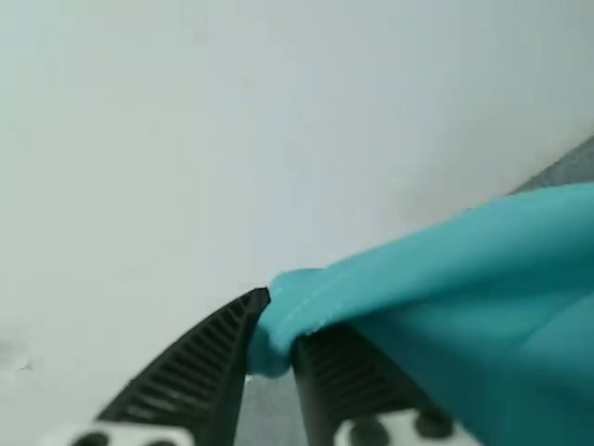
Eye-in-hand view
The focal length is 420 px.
Question: Camera-wise, point (19,384) or point (148,216), which is closer?
Answer: Point (148,216).

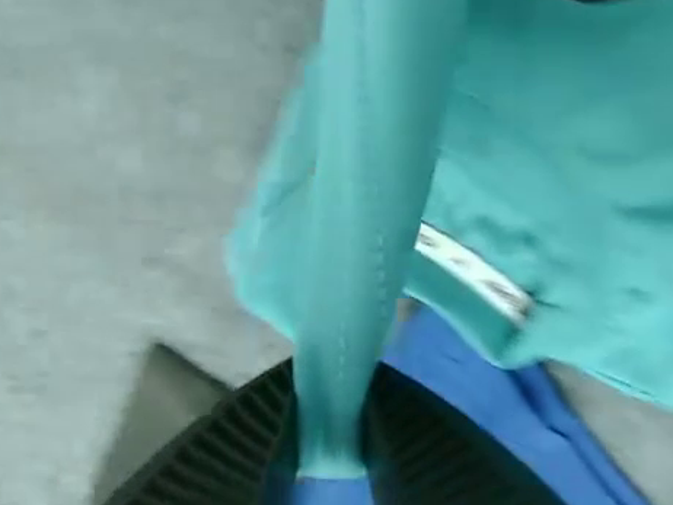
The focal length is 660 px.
Question: Camera-wise, point (229,147) or point (573,146), which is closer?
Answer: Point (573,146).

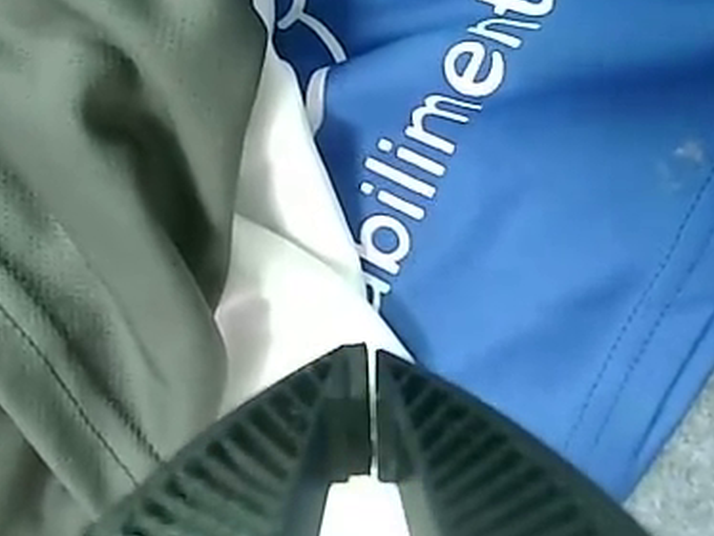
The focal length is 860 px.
Question: Camera-wise, point (128,155) or point (638,376), which is closer?
Answer: Point (128,155).

